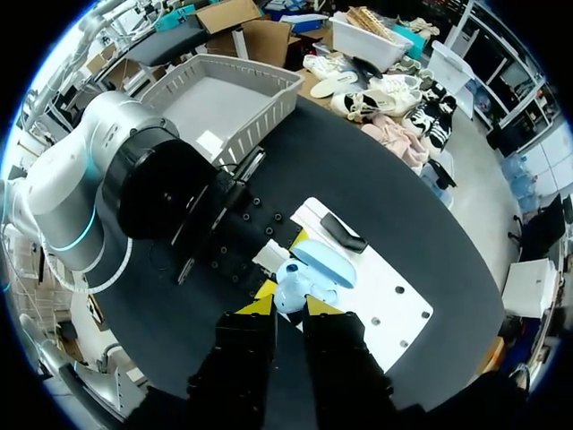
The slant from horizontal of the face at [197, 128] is 1°.
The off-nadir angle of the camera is 15°.
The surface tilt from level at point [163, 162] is 87°.
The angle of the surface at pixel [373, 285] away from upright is 90°.
